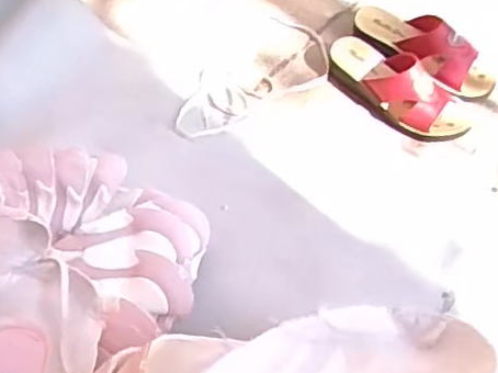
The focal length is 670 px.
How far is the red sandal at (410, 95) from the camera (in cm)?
94.4
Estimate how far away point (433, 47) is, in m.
0.941
